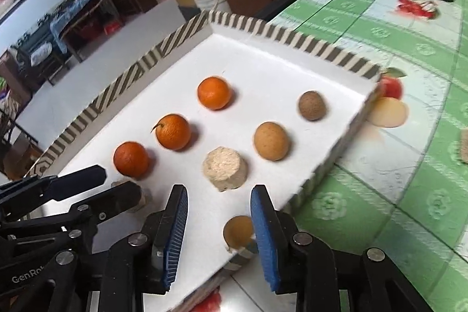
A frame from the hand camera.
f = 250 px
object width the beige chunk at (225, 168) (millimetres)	34
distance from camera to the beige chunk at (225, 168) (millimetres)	169
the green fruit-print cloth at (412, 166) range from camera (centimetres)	13.2
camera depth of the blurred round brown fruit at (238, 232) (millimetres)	145
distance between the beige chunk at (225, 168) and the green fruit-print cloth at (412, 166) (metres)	0.139
